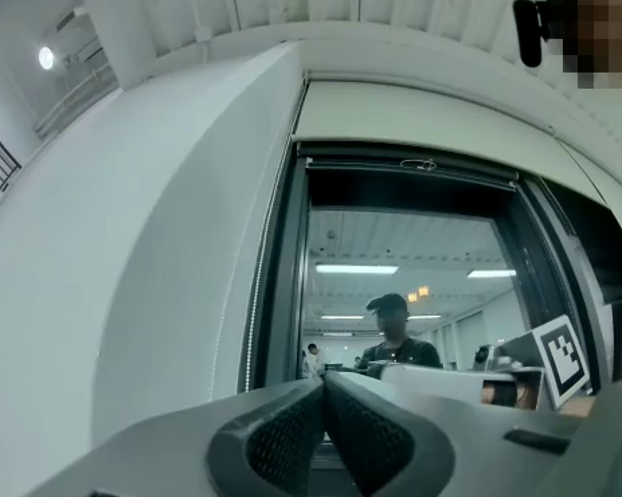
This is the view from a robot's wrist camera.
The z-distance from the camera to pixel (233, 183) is 29.9 centimetres.
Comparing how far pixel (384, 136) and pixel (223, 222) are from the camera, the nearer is pixel (223, 222).
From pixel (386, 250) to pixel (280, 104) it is 252.7 centimetres.
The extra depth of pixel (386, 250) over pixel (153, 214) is 259.0 centimetres.
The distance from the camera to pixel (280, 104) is 53.1 centimetres.
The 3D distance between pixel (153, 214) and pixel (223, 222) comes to 12.3 centimetres.
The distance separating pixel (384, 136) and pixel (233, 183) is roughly 49.9 centimetres.
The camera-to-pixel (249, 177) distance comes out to 36.1 centimetres.
